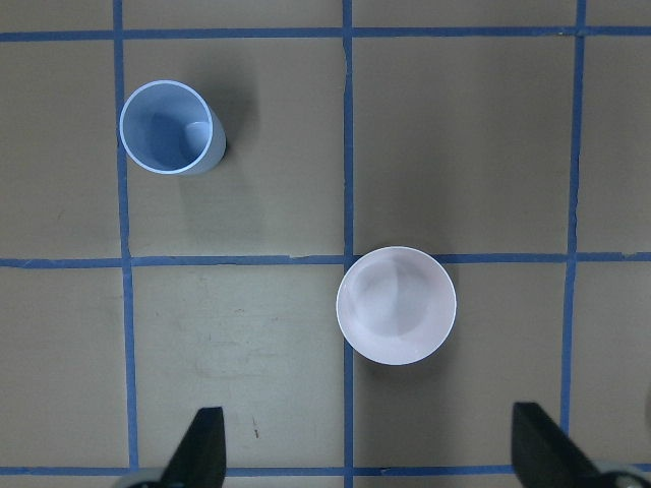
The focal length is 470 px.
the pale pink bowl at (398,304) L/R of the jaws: right
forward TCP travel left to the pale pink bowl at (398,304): 34.5 centimetres
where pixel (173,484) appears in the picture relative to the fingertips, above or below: below
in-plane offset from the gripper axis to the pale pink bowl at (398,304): right: 6.0 centimetres, down: 4.5 centimetres
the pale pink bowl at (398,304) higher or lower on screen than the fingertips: higher
